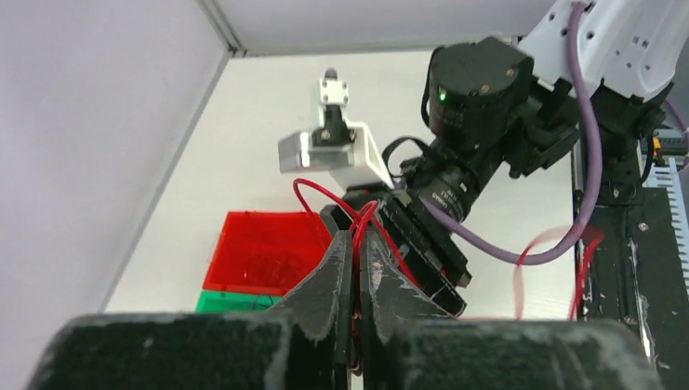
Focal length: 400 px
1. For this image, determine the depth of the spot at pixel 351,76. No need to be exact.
79 centimeters.
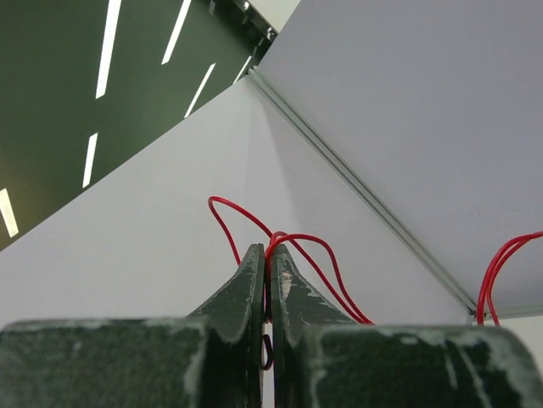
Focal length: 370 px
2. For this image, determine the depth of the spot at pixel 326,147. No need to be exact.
104 centimeters.
